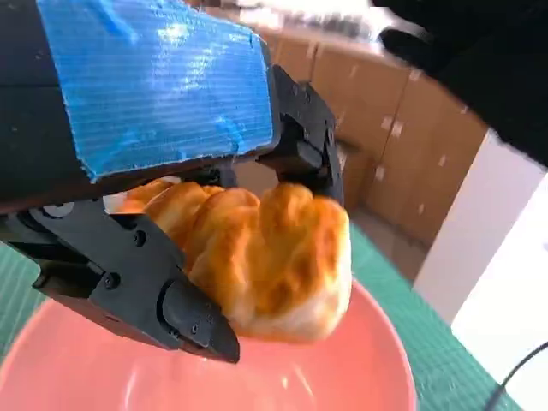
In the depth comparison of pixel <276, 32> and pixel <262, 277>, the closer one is pixel <262, 277>.
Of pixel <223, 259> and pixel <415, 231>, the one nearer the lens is pixel <223, 259>.
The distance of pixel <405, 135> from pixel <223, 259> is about 1.72 m.
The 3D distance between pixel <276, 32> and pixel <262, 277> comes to 2.46 m.
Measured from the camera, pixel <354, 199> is 1.89 m away.
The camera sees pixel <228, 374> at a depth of 0.25 m.
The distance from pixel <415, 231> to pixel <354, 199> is 0.37 m.
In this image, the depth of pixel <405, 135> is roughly 1.65 m.
